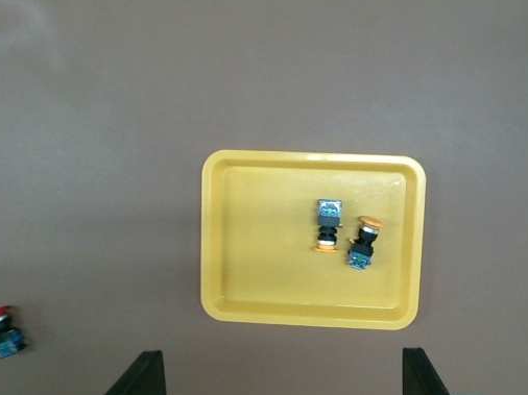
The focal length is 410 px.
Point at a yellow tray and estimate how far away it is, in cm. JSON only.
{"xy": [264, 275], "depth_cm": 64.4}
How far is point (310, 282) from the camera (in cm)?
64.1
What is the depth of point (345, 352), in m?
0.647
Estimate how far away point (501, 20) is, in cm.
58.7
